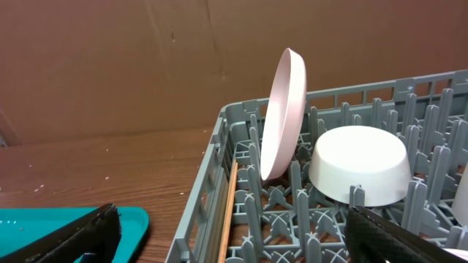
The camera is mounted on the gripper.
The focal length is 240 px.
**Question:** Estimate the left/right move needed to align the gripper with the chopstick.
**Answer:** Left: 4 mm.

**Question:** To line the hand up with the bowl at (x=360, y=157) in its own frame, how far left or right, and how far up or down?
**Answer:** Right: 141 mm and down: 65 mm.

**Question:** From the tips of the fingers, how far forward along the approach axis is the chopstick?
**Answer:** Around 186 mm.

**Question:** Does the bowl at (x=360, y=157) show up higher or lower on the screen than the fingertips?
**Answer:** Higher.

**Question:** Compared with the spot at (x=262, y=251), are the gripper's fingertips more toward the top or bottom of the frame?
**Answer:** Top.

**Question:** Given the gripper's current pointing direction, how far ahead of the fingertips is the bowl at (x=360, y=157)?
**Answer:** Around 155 mm.

